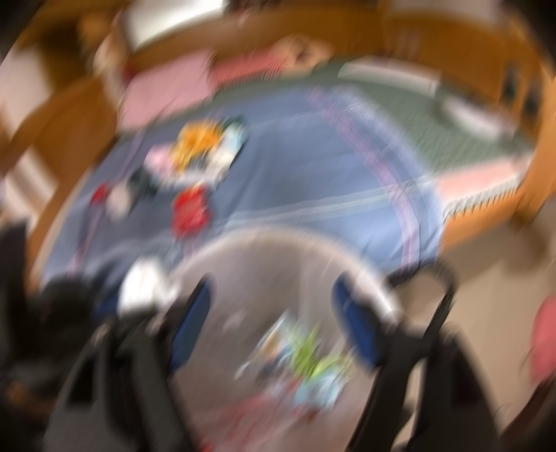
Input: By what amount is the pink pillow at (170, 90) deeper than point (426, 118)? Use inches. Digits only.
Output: 14.6
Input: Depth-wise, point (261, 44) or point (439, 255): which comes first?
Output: point (439, 255)
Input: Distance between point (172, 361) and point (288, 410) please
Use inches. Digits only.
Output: 11.3
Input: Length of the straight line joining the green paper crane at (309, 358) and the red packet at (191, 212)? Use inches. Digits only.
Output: 11.4
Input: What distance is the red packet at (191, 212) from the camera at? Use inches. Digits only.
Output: 12.3
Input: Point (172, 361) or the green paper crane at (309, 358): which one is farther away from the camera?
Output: green paper crane at (309, 358)
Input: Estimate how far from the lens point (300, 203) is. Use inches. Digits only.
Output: 12.6
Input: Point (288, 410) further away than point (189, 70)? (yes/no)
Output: No.
